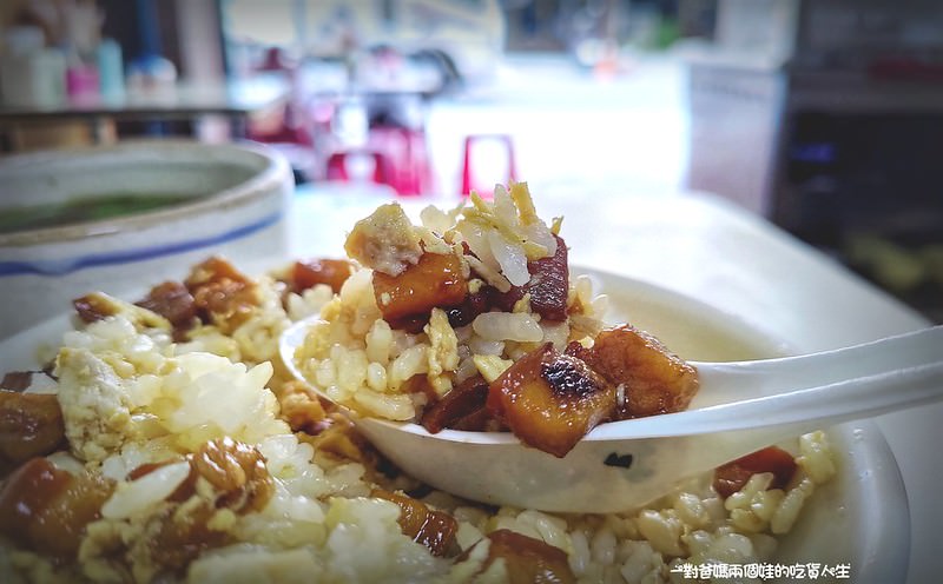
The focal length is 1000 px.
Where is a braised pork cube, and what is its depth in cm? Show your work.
Position in the image: (551, 399)
Endpoints: (488, 393), (614, 405)
Size in pixels = √((614 - 488)² + (405 - 393)²) = 127 px
True size ≈ 1.7 cm
Depth = focal length × true size / size in pixels = 1000 × 1.7 / 127 = 13.4 cm
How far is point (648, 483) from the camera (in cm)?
14.4
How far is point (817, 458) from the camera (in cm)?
13.9
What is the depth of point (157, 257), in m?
0.182
